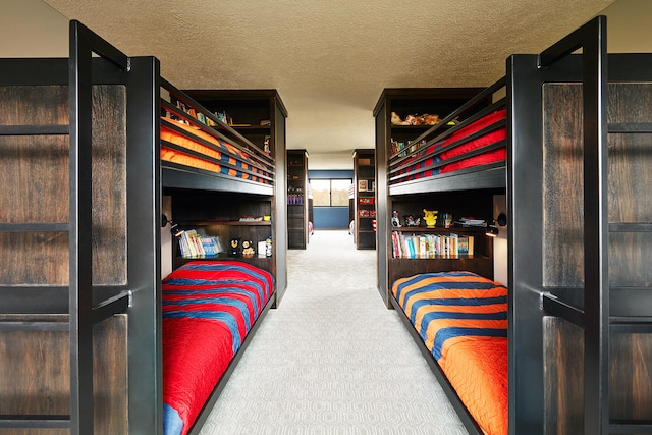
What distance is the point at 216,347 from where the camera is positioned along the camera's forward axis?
1.64 m

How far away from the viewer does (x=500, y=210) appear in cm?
317

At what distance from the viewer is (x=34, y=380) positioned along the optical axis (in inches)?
39.7

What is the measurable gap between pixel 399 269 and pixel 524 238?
2.31m

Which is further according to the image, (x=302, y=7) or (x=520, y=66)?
(x=302, y=7)

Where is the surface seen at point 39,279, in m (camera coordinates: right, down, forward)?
(-0.90, 0.19, 1.01)

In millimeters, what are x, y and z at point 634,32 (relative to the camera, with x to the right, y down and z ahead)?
(1908, -1148, 2006)

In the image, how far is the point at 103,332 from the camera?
106cm

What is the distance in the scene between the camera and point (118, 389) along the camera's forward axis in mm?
1065

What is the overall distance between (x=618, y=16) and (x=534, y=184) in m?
1.73

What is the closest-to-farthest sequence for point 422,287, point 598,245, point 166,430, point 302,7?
point 598,245
point 166,430
point 302,7
point 422,287

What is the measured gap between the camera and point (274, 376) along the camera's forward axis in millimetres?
1941

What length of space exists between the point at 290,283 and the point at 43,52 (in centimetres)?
321

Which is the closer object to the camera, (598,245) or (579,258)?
(598,245)

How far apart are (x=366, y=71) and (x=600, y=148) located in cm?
232

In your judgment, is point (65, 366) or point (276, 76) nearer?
point (65, 366)

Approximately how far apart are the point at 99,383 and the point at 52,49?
214 cm

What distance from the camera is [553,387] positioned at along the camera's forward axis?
3.42 feet

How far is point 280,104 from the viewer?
360 cm

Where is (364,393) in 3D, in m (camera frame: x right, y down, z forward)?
(0.21, 0.95, 1.75)

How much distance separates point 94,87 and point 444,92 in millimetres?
3085

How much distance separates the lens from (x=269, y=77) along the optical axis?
2938 millimetres

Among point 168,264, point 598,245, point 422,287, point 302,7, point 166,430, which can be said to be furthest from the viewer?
point 168,264
